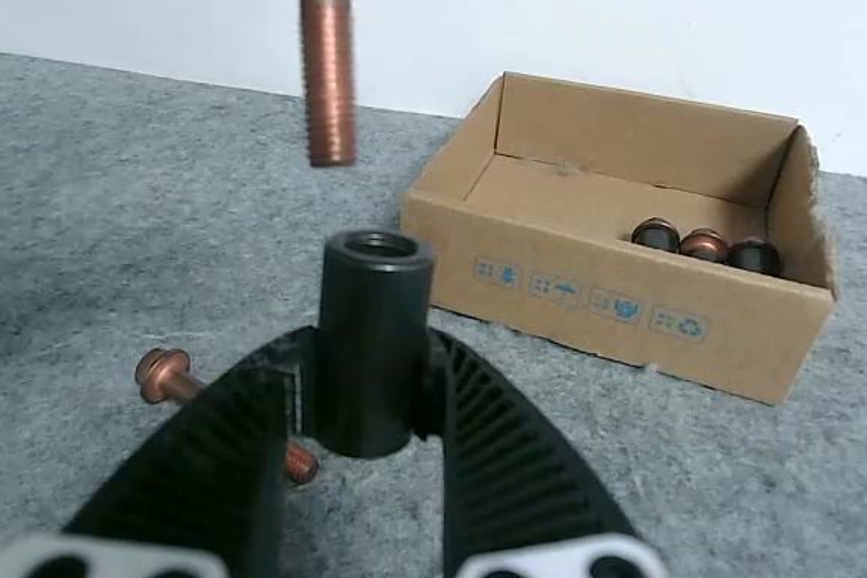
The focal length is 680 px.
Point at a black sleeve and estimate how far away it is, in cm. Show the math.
Pixel: (373, 337)
Edges: (343, 455), (392, 233)
Size in the image = √((392 − 343)² + (455 − 233)²) = 227 px
True size ≈ 3.9 cm
Depth = focal length × true size / size in the image = 680 × 3.9 / 227 = 11.7 cm
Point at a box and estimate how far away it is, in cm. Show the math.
Pixel: (746, 337)
Edges: (430, 161), (832, 276)
Size in the image = √((832 − 430)² + (276 − 161)²) = 418 px
True size ≈ 15.7 cm
Depth = focal length × true size / size in the image = 680 × 15.7 / 418 = 25.5 cm
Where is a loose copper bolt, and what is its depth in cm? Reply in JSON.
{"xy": [166, 375], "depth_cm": 24.2}
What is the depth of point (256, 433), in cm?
9.6
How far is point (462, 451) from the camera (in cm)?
9.5
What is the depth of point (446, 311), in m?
0.29
